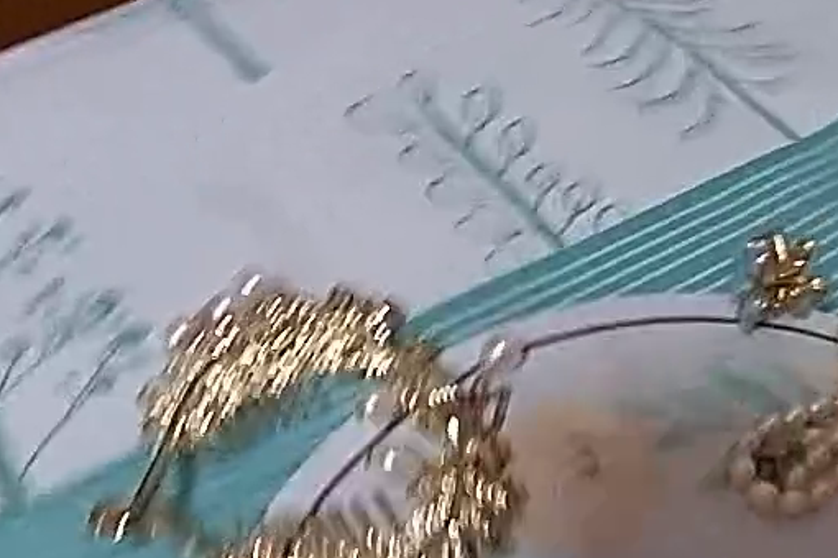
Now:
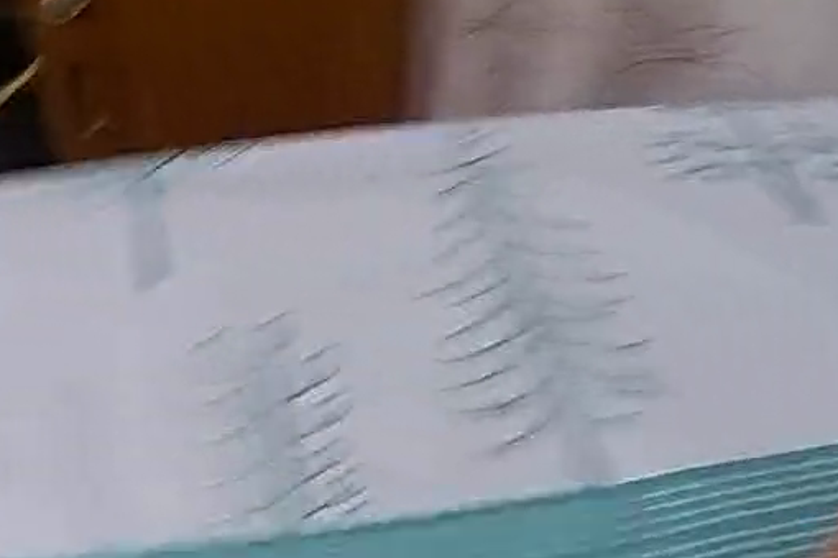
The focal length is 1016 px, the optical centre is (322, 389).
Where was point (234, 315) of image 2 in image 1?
[363, 82]
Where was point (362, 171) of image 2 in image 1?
out of view
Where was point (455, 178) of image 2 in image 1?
out of view
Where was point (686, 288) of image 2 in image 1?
out of view
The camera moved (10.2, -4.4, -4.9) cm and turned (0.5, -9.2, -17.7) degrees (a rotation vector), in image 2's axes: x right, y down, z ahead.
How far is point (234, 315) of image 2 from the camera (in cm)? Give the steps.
Match in image 1: (363, 82)
Lens distortion: too large to triangulate
Depth by eye ≈ 30.2 cm
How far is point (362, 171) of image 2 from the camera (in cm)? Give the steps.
Match in image 1: out of view, so can't triangulate
Depth by eye ≈ 33.9 cm
